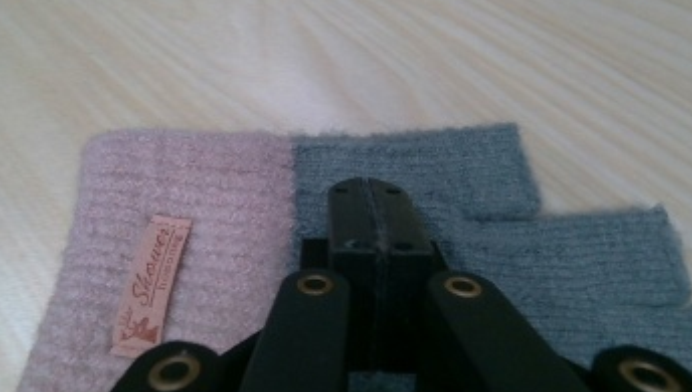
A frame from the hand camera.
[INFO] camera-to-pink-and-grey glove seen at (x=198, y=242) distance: 3.7 inches.
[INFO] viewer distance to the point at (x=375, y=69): 5.5 inches.
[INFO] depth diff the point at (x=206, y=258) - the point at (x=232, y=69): -1.7 inches.
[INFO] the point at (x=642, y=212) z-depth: 5.0 inches.
